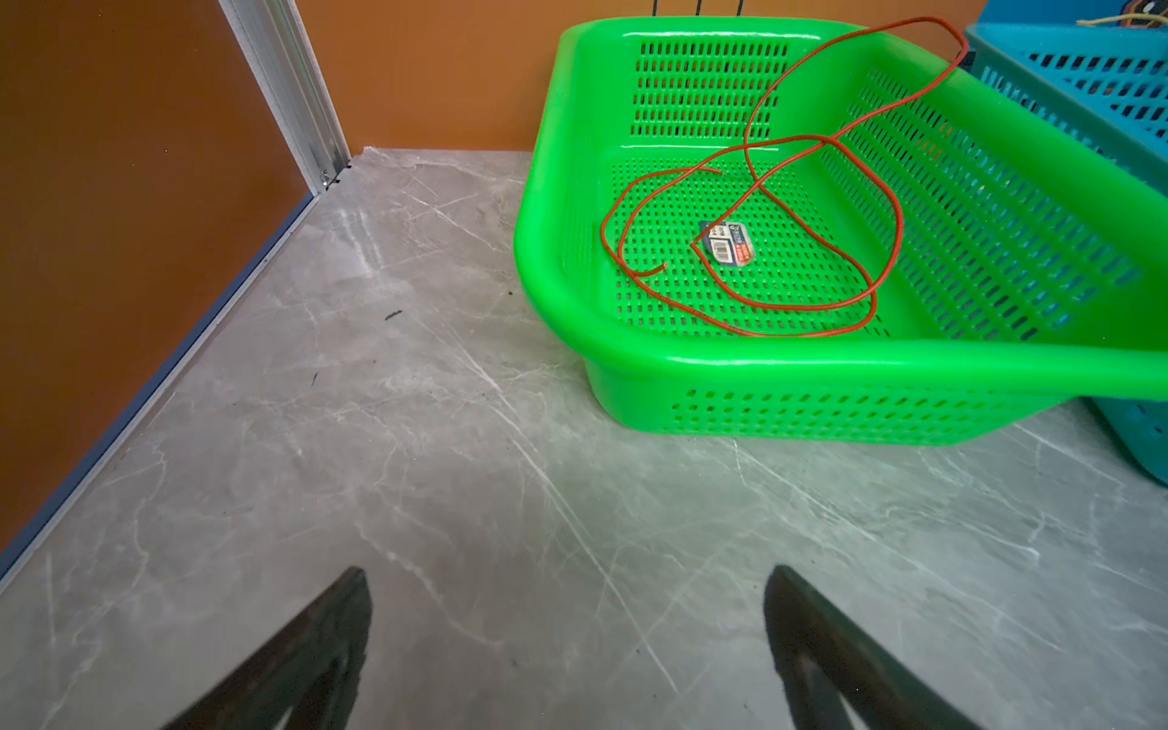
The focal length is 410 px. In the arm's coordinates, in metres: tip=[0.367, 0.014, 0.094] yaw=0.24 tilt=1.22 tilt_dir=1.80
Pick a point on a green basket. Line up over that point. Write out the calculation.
Green basket: at (1024, 302)
Where the gripper would land: (569, 656)
Gap right in the picture ≈ 0.220 m
Gap up in the picture ≈ 0.123 m
Picture right, in the arm's axes = (cos(yaw), sin(yaw)) = (cos(0.24), sin(0.24)) = (0.971, 0.238)
Picture up, in the arm's axes = (-sin(yaw), cos(yaw)) = (-0.238, 0.971)
Move = gap right × picture right + gap up × picture up = 0.220 × (0.971, 0.238) + 0.123 × (-0.238, 0.971) = (0.184, 0.172) m
New position = tip + move = (0.367, 0.014) + (0.184, 0.172) = (0.551, 0.186) m
Distance to move = √(0.184² + 0.172²) = 0.252 m
Lined up before moving (within 0.02 m)? 0.252 ≥ 0.02, so no
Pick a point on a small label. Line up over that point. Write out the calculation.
Small label: at (727, 239)
Where the gripper would land: (569, 656)
Gap right in the picture ≈ 0.121 m
Gap up in the picture ≈ 0.247 m
Picture right, in the arm's axes = (cos(yaw), sin(yaw)) = (cos(0.24), sin(0.24)) = (0.971, 0.238)
Picture up, in the arm's axes = (-sin(yaw), cos(yaw)) = (-0.238, 0.971)
Move = gap right × picture right + gap up × picture up = 0.121 × (0.971, 0.238) + 0.247 × (-0.238, 0.971) = (0.059, 0.269) m
New position = tip + move = (0.367, 0.014) + (0.059, 0.269) = (0.426, 0.283) m
Distance to move = √(0.059² + 0.269²) = 0.275 m
Lined up before moving (within 0.02 m)? 0.275 ≥ 0.02, so no
